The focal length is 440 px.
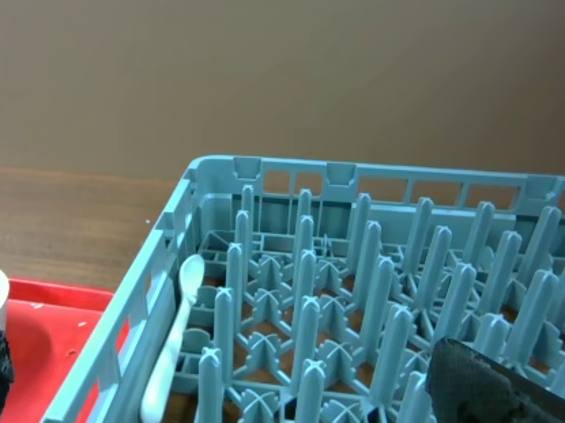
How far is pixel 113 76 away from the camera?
0.57 metres

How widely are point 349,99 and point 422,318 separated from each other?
0.31 metres

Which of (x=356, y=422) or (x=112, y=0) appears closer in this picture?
(x=356, y=422)

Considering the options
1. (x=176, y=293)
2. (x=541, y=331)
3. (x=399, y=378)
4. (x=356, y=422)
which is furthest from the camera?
(x=541, y=331)

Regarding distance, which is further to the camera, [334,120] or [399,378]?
[334,120]

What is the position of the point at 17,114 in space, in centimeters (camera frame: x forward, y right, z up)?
(59.6, -38.9, 14.2)

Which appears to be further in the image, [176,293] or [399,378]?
[176,293]

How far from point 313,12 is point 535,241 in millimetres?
340

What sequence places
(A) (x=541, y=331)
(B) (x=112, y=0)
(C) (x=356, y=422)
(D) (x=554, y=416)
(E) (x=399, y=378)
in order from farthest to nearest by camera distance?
(B) (x=112, y=0), (A) (x=541, y=331), (E) (x=399, y=378), (C) (x=356, y=422), (D) (x=554, y=416)

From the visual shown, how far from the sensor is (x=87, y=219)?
512 millimetres

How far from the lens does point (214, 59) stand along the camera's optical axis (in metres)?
0.56

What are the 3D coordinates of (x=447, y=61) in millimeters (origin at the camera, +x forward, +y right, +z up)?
(554, 194, 180)

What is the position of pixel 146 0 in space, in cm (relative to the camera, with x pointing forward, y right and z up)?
(52.7, -17.0, 26.5)

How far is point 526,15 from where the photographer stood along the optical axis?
52.9 cm

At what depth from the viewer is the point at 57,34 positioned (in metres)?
0.55

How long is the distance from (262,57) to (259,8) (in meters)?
0.06

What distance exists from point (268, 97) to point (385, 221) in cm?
23.5

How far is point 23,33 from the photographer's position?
0.55 m

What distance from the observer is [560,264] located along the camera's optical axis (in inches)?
17.95

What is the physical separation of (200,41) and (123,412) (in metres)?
0.46

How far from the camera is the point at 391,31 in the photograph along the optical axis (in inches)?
21.23

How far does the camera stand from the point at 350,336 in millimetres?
344
